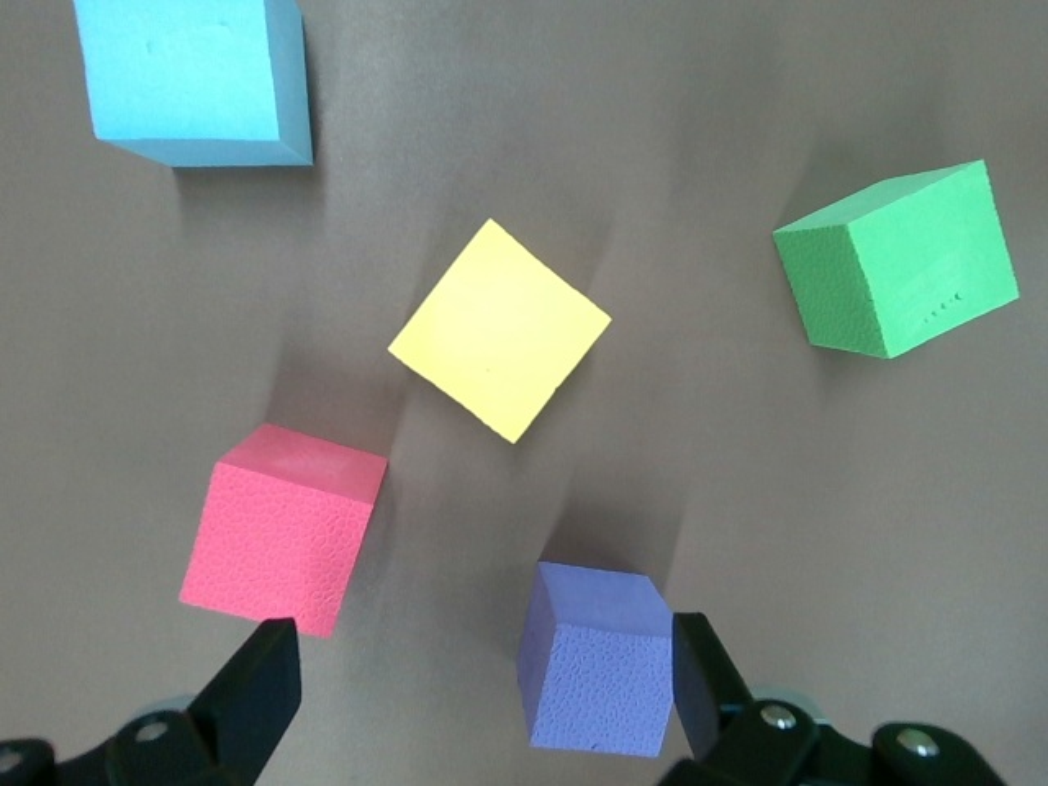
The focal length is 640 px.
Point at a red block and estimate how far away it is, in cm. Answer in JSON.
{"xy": [289, 506], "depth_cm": 24.1}
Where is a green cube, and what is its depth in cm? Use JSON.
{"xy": [893, 266], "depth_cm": 25.0}
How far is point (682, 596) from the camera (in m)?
0.34
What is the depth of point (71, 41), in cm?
25.4
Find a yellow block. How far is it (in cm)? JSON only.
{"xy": [503, 328], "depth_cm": 23.8}
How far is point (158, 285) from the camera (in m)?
0.28
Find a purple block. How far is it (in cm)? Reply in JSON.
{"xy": [595, 662], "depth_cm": 26.9}
